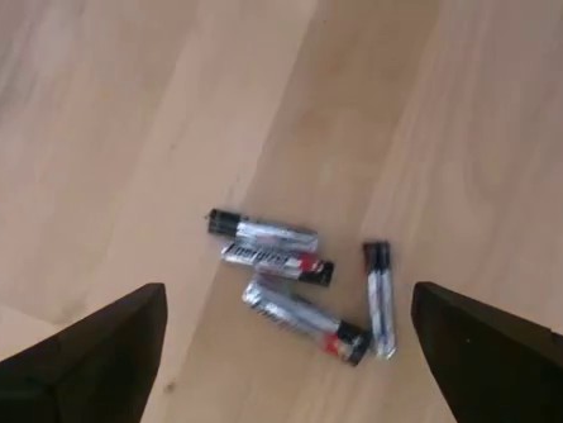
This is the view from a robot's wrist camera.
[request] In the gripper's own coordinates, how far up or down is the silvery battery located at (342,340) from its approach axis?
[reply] Down 33 mm
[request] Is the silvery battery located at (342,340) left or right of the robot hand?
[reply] Right
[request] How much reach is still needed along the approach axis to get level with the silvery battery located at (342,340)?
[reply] Roughly 31 mm
